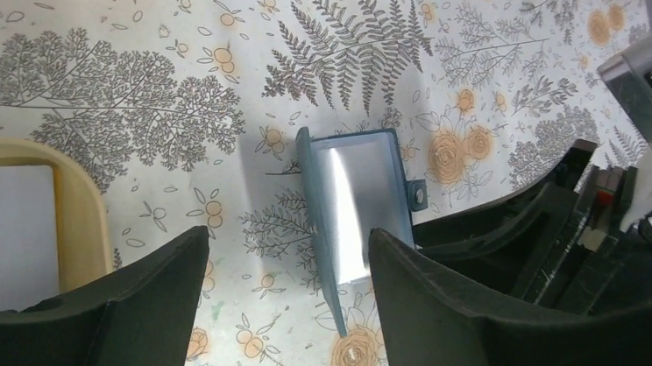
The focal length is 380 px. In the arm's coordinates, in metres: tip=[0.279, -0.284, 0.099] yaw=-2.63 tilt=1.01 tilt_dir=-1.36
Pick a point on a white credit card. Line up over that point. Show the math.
White credit card: pixel (9, 226)
Spot straight below the gripper: (227, 226)
Offset right in the picture ≈ -0.108 m
Offset up in the picture ≈ 0.001 m
Picture right, in the arm's axes = (cos(yaw), sin(yaw)) = (cos(-2.63), sin(-2.63)) = (-0.872, -0.490)
Picture up, in the arm's axes = (-sin(yaw), cos(yaw)) = (0.490, -0.872)
Move = offset right × picture right + offset up × picture up = -0.108 × (-0.872, -0.490) + 0.001 × (0.490, -0.872) = (0.095, 0.052) m
Goal = tip + move = (0.279, -0.284) + (0.095, 0.052) = (0.374, -0.232) m
Length of the move = √(0.095² + 0.052²) = 0.108 m
Lined up before moving (within 0.02 m)? 0.108 ≥ 0.02, so no
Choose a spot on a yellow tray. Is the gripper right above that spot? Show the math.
Yellow tray: pixel (88, 226)
Spot straight below the gripper: (227, 226)
Offset right in the picture ≈ -0.077 m
Offset up in the picture ≈ 0.001 m
Picture right, in the arm's axes = (cos(yaw), sin(yaw)) = (cos(-2.63), sin(-2.63)) = (-0.872, -0.490)
Picture up, in the arm's axes = (-sin(yaw), cos(yaw)) = (0.490, -0.872)
Move = offset right × picture right + offset up × picture up = -0.077 × (-0.872, -0.490) + 0.001 × (0.490, -0.872) = (0.068, 0.037) m
Goal = tip + move = (0.279, -0.284) + (0.068, 0.037) = (0.347, -0.247) m
Length of the move = √(0.068² + 0.037²) = 0.077 m
Lined up (within 0.02 m)? 0.077 ≥ 0.02, so no
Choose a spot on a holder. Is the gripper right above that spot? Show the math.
Holder: pixel (355, 208)
Spot straight below the gripper: (227, 226)
Offset right in the picture ≈ 0.081 m
Offset up in the picture ≈ 0.011 m
Picture right, in the arm's axes = (cos(yaw), sin(yaw)) = (cos(-2.63), sin(-2.63)) = (-0.872, -0.490)
Picture up, in the arm's axes = (-sin(yaw), cos(yaw)) = (0.490, -0.872)
Move = offset right × picture right + offset up × picture up = 0.081 × (-0.872, -0.490) + 0.011 × (0.490, -0.872) = (-0.065, -0.049) m
Goal = tip + move = (0.279, -0.284) + (-0.065, -0.049) = (0.214, -0.333) m
Length of the move = √((-0.065)² + (-0.049)²) = 0.081 m
Lined up (within 0.02 m)? 0.081 ≥ 0.02, so no
